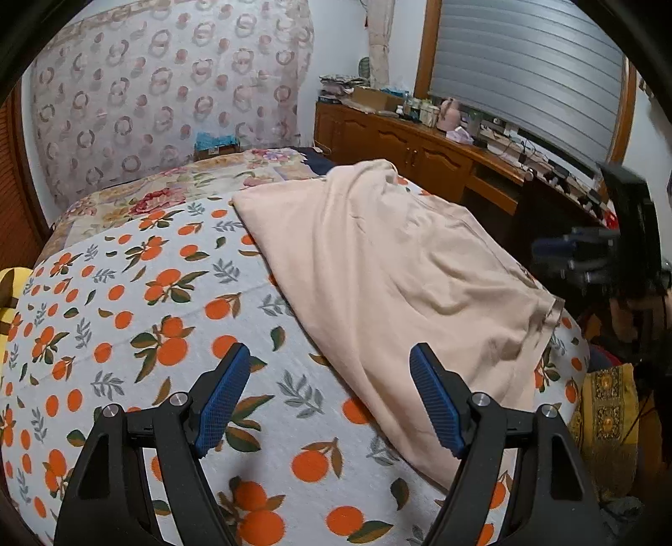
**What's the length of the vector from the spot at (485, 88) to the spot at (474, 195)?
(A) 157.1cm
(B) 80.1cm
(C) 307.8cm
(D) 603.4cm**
(B) 80.1cm

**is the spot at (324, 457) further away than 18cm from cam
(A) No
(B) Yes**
(A) No

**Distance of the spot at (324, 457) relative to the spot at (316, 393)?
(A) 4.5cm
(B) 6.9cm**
(A) 4.5cm

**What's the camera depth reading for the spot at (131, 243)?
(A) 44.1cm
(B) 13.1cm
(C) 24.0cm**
(C) 24.0cm

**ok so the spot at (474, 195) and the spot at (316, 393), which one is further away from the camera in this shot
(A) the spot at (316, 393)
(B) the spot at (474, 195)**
(B) the spot at (474, 195)

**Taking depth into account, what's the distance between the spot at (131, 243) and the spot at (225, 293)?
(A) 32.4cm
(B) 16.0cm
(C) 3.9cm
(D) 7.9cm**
(B) 16.0cm

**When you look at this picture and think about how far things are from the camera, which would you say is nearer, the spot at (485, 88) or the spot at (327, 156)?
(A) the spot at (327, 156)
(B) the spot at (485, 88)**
(B) the spot at (485, 88)

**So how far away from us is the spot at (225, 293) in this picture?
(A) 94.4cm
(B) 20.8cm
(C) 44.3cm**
(B) 20.8cm

